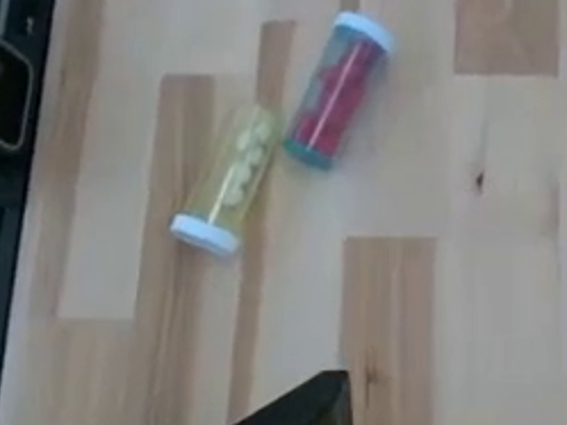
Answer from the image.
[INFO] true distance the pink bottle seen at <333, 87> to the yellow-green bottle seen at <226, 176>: 5.7 cm
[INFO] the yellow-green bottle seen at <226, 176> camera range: 32.0 cm
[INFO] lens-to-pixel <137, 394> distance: 32.1 cm
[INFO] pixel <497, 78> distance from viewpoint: 31.8 cm
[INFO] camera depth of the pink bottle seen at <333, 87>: 31.8 cm
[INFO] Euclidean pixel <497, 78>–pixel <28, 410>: 24.1 cm
